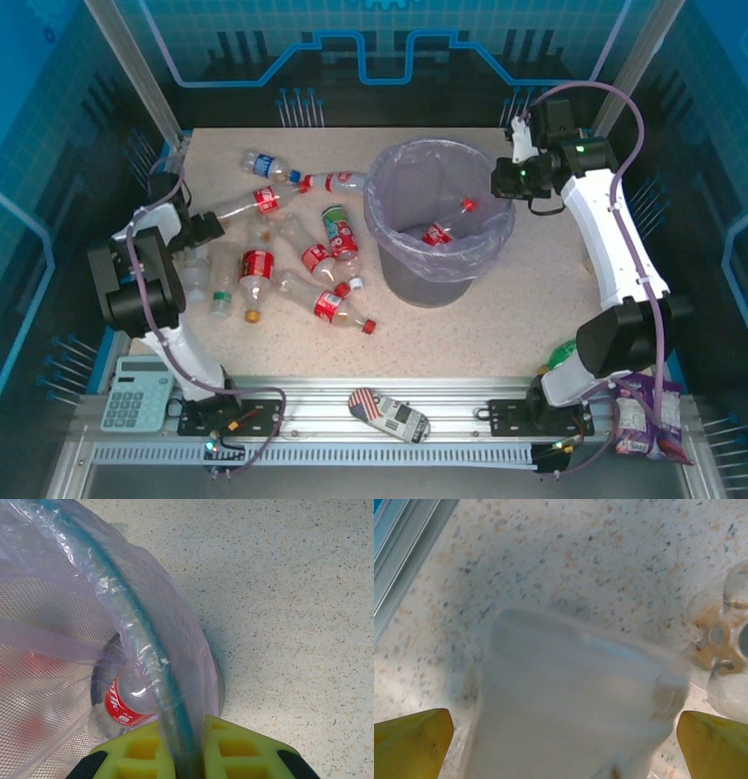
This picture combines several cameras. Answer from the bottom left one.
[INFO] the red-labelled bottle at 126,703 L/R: left
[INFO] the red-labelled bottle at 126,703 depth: 22 centimetres
